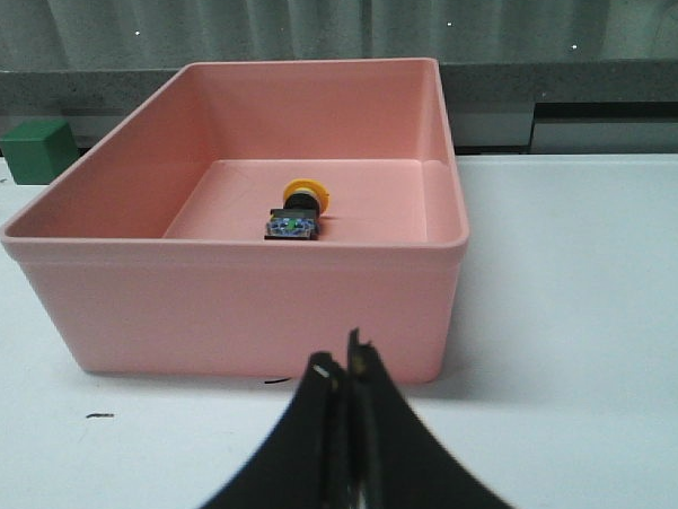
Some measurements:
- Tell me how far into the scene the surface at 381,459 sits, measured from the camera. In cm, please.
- It's 7.5cm away.
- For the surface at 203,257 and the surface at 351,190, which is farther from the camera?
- That would be the surface at 351,190.
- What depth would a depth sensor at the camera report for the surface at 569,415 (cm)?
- About 30.4cm.
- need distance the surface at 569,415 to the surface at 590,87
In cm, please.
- ~34.7cm
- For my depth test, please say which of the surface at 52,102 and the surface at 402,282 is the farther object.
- That would be the surface at 52,102.
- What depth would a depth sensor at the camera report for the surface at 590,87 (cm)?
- About 52.4cm from the camera.
